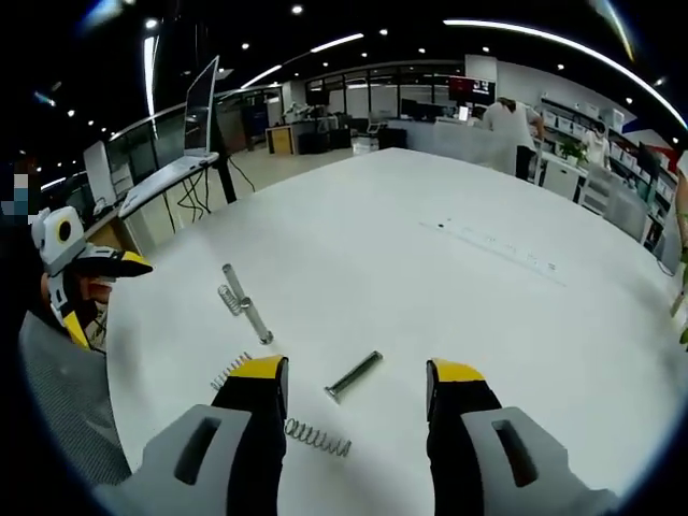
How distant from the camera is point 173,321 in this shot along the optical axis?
0.234 meters

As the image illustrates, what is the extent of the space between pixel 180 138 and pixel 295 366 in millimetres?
6077

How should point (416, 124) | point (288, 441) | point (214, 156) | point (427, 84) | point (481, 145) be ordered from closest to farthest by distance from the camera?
point (288, 441) < point (214, 156) < point (481, 145) < point (416, 124) < point (427, 84)

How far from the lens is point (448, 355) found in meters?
0.196

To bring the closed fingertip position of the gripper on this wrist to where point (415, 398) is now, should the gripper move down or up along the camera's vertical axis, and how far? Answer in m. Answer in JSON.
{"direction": "down", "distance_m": 0.054}

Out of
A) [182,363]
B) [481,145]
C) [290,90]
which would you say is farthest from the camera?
[290,90]

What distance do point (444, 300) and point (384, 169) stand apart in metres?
0.551

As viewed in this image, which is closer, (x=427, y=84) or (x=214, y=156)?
(x=214, y=156)

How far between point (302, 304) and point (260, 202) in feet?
1.226

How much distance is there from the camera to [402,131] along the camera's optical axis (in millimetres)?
3788

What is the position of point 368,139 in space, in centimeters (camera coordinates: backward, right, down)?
(-494.0, 36.2, -300.3)

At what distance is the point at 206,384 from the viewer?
0.173 meters

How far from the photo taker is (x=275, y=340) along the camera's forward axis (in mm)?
220

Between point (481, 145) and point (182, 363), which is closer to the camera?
point (182, 363)

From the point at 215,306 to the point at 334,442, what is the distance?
221 millimetres

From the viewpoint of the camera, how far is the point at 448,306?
24.4cm

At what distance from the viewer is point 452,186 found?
0.555 meters

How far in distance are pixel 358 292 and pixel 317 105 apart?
5.208 m

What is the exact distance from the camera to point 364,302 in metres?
0.257

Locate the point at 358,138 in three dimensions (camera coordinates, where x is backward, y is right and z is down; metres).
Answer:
(-5.071, 0.131, -3.111)

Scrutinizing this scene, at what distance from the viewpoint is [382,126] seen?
4298mm

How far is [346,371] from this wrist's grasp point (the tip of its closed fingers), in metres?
0.076

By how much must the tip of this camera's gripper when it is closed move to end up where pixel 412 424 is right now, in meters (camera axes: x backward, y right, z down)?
(-0.022, 0.044, 0.069)

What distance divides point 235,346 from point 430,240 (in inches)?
12.37

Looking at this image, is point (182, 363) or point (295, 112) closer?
point (182, 363)

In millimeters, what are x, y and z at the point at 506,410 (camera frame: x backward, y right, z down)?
(-53, 53, 51)

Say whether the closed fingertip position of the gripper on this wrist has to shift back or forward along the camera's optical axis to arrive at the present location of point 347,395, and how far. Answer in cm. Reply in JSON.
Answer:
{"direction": "forward", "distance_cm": 4.8}
